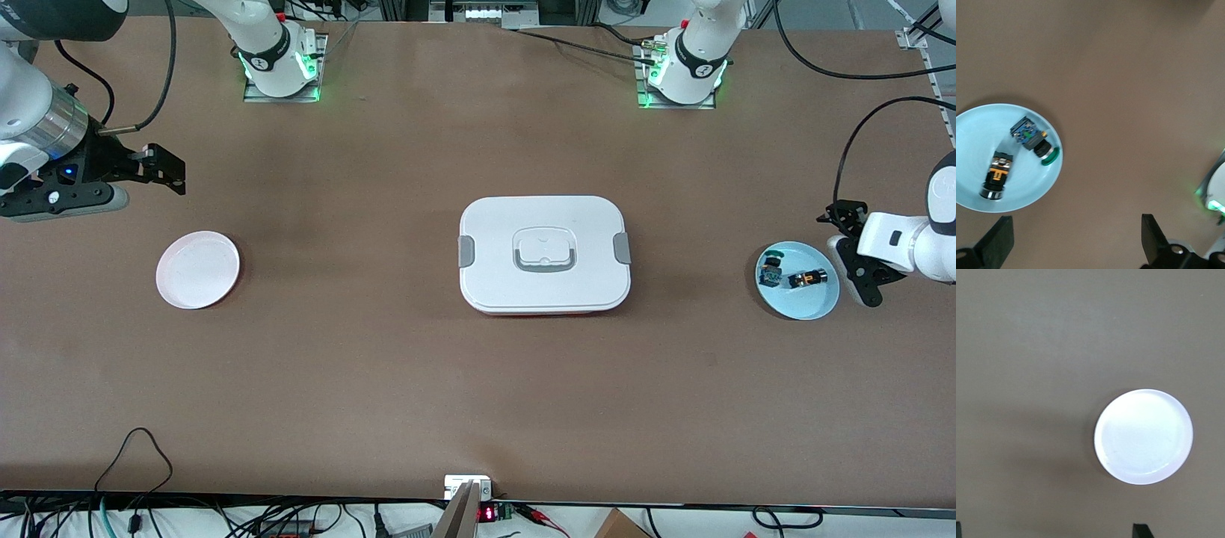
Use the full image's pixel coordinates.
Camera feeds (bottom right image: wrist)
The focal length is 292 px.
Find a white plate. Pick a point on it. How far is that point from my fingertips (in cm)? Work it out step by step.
Where the fingertips would meet: at (1049, 530), depth ~ 16.4 cm
White plate: at (1143, 436), depth ~ 56.0 cm
Forward = object depth - fingertip depth = 56.0 - 16.4 = 39.6 cm
Right of the fingertips ~ 15.4 cm
Down from the fingertips ~ -3.8 cm
Distance = sqrt(forward**2 + right**2 + down**2) = sqrt(39.6**2 + 15.4**2 + (-3.8)**2) = 42.7 cm
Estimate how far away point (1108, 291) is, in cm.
51.5
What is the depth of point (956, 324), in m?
0.52
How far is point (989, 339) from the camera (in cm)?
52.7
